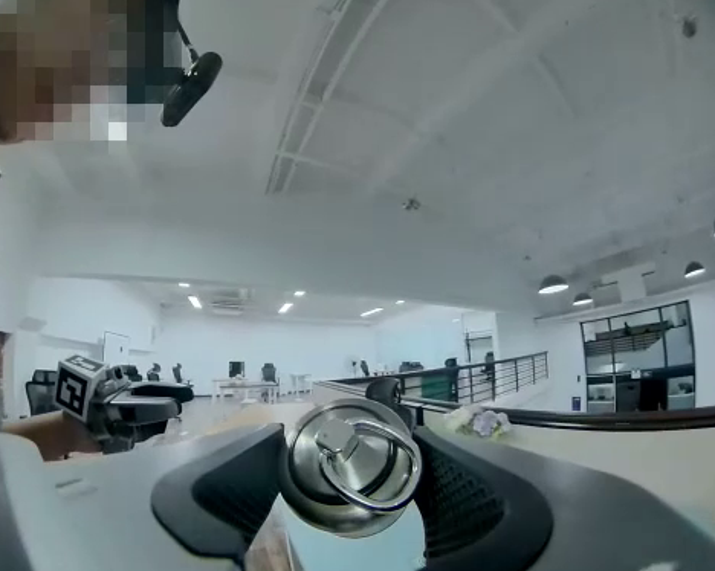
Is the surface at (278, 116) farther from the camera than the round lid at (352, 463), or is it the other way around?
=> The surface at (278, 116).
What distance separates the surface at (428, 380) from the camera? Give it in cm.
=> 338.8 centimetres.
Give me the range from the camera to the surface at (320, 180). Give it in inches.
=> 116.6 inches.
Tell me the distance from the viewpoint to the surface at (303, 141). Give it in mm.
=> 2135 millimetres.
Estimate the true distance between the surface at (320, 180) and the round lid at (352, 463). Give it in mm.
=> 3276 millimetres.
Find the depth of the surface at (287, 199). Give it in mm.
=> 3019 millimetres.
